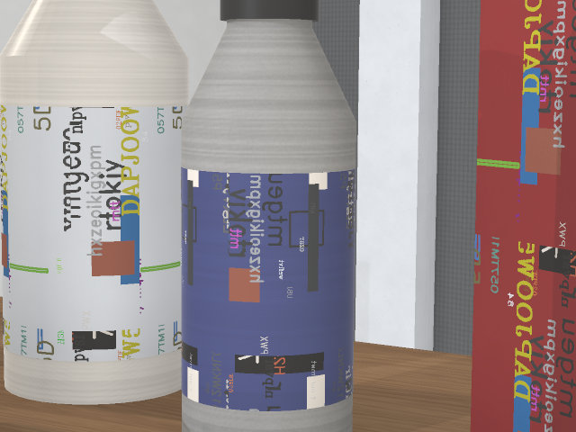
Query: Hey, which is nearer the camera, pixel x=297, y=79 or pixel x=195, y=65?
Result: pixel x=297, y=79
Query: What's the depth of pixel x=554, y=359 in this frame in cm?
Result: 35.4
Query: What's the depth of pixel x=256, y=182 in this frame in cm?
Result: 36.5
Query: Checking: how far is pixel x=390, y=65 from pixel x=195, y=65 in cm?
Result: 55.4
